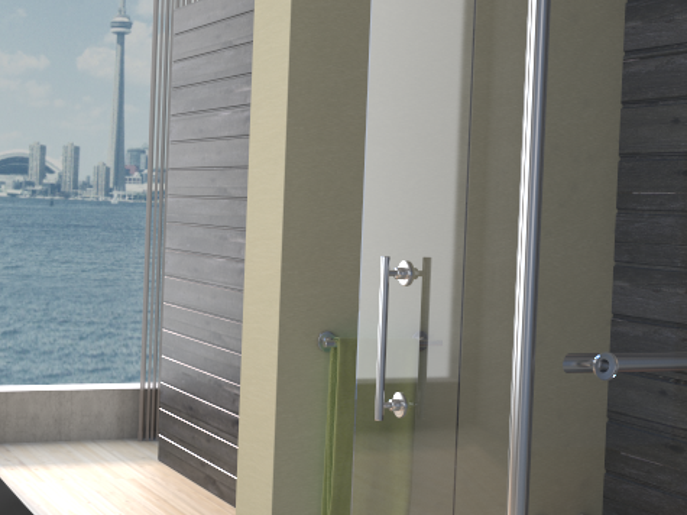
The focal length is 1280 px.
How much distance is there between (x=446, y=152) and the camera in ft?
7.36

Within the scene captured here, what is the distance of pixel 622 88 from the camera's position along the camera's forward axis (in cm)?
210

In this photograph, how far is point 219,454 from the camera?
5395mm

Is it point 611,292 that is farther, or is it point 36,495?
point 36,495

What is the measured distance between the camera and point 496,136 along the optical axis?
6.92ft

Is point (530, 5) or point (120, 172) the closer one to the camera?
point (530, 5)

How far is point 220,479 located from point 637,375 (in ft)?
11.4

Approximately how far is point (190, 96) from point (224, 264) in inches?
34.7

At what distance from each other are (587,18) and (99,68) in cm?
3443

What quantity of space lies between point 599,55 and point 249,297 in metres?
1.12

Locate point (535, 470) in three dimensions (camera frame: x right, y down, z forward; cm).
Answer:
(30, 33, 206)

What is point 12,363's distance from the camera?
35.8 metres

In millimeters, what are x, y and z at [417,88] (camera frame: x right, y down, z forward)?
(131, -304, 2331)

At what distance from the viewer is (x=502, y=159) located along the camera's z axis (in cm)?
209

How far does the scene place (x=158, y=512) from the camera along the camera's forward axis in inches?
200

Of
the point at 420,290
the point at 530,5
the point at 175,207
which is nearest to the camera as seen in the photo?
the point at 530,5

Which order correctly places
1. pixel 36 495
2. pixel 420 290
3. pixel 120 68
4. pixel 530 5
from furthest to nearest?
pixel 120 68, pixel 36 495, pixel 420 290, pixel 530 5

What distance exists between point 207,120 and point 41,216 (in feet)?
102

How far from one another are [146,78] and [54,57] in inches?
108

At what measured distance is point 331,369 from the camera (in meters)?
2.81

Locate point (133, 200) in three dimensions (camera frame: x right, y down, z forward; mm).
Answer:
(-5856, -1597, 35453)

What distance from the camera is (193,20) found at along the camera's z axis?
576 centimetres
